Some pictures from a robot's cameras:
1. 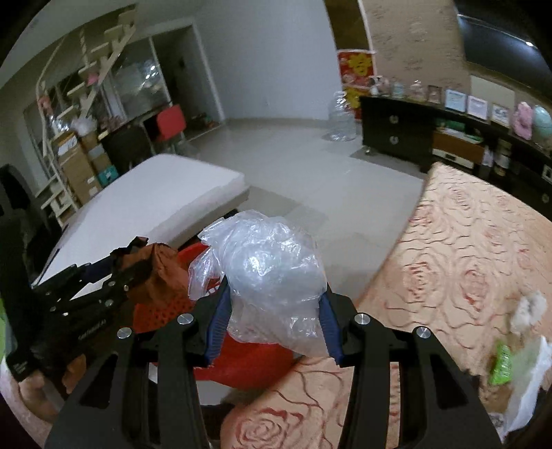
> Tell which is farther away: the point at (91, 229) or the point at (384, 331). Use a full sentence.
When the point at (91, 229) and the point at (384, 331) are compared by camera distance, the farther is the point at (91, 229).
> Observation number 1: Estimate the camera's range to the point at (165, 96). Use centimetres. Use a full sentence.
The range from the camera to the point at (165, 96) is 258.5 centimeters.
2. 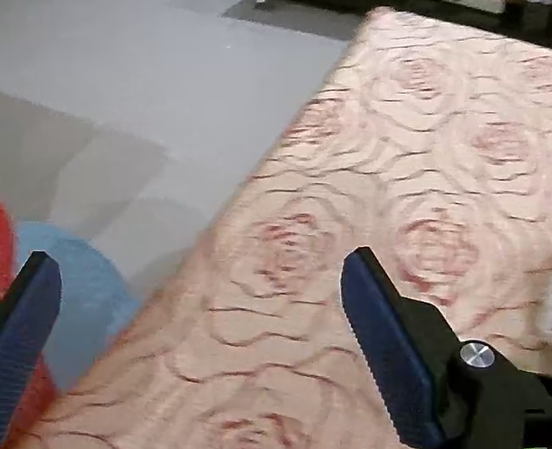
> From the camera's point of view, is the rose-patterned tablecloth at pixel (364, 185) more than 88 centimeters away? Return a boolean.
False
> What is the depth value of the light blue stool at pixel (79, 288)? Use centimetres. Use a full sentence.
Relative to the camera, the light blue stool at pixel (79, 288) sits at a depth of 45.3 centimeters.
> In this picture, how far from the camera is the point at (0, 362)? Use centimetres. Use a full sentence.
The estimated depth of the point at (0, 362) from the camera is 7.8 centimeters.
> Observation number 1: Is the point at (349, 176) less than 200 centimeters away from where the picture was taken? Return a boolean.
True
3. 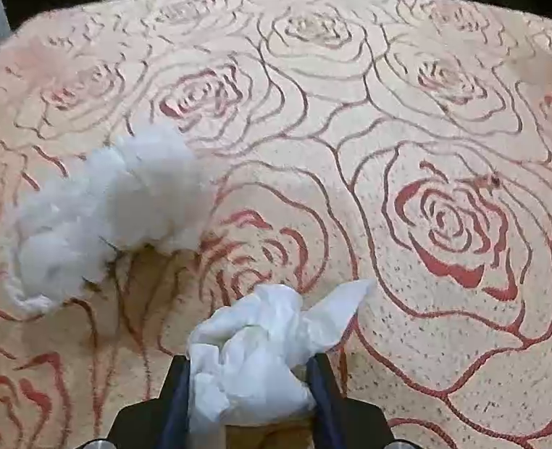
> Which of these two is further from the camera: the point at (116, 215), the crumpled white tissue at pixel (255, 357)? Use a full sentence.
From the camera's viewpoint, the farther of the point at (116, 215) and the crumpled white tissue at pixel (255, 357) is the point at (116, 215).
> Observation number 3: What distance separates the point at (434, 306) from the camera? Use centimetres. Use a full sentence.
The picture puts the point at (434, 306) at a depth of 15.8 centimeters.
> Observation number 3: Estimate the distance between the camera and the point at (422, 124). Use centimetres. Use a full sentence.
From the look of it, the point at (422, 124) is 24.2 centimeters from the camera.
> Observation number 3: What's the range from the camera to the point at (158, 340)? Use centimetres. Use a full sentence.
The distance from the camera to the point at (158, 340) is 15.2 centimeters.
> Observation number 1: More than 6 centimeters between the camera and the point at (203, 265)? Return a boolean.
True
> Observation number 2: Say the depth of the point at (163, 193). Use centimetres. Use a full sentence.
From where the picture was taken, the point at (163, 193) is about 94.7 centimeters away.
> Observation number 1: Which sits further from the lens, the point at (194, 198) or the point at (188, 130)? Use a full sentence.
Of the point at (188, 130) and the point at (194, 198), the camera is farther from the point at (188, 130).
